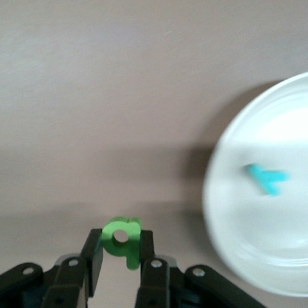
Prompt: From where this photo was taken, how far away is the spot at (222, 62)? No need to be exact.
Response: 0.21 metres

Prompt: Need depth of the spot at (214, 201) from the camera. No need to be exact.
Response: 0.22 metres

Prompt: What's the camera's distance to the spot at (88, 83)? No need to be exact.
Response: 0.21 metres

Prompt: Out of the spot at (30, 287) and the spot at (44, 84), which is closer in?
Response: The spot at (30, 287)

